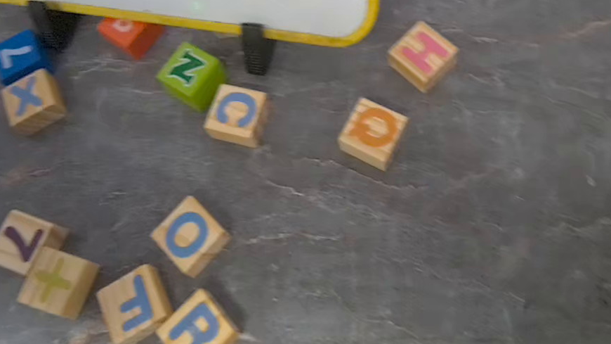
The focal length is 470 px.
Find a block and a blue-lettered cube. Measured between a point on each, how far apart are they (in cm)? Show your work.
Block: pixel (190, 237), depth ≈ 25.8 cm
Blue-lettered cube: pixel (134, 302), depth ≈ 24.8 cm
Offset in the image plane ≈ 4.1 cm
Depth offset = 25.8 - 24.8 = 1.0 cm
Distance = √(offset in the image plane² + depth offset²) = √(4.1² + 1.0²) = 4.2 cm
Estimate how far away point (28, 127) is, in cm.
30.3
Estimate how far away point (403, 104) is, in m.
0.289
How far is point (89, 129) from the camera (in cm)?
30.6
